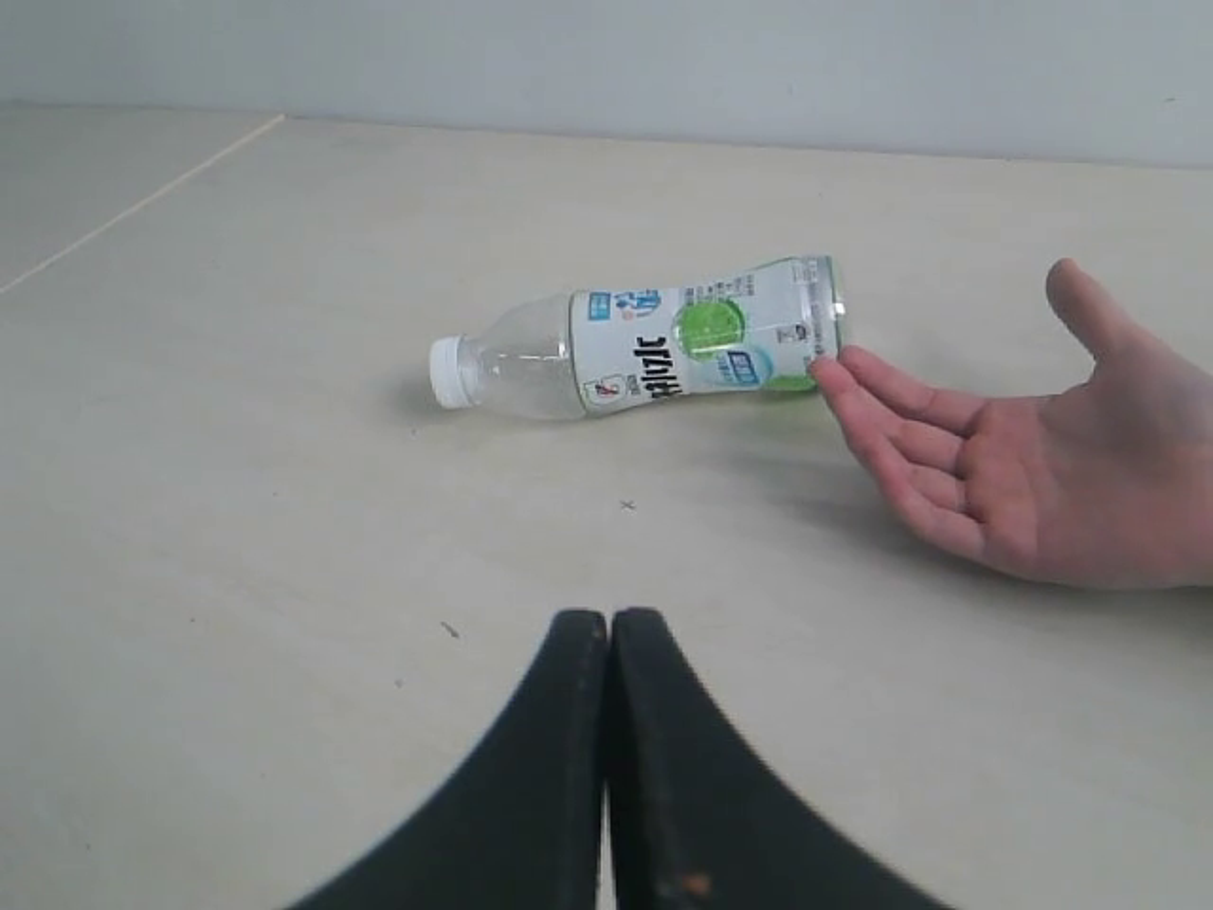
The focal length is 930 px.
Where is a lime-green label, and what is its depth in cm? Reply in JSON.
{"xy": [654, 345], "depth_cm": 48.1}
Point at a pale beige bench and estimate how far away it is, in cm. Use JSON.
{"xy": [249, 628], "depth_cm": 46.3}
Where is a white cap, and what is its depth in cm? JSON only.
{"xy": [450, 370], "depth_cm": 52.1}
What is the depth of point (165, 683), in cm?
44.7
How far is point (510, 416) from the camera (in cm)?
54.6
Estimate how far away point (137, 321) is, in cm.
73.5
